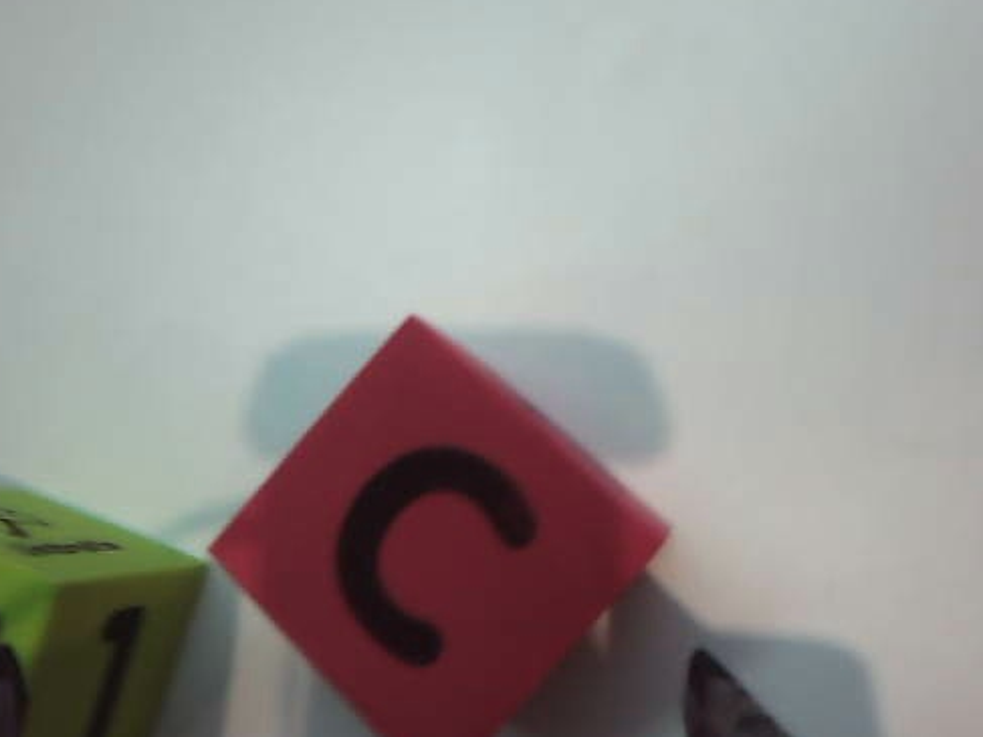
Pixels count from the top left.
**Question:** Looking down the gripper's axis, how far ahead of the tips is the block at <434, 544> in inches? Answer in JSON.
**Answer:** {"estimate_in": 1.4}

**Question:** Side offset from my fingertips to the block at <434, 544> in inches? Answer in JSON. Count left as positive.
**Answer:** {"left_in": -0.3}

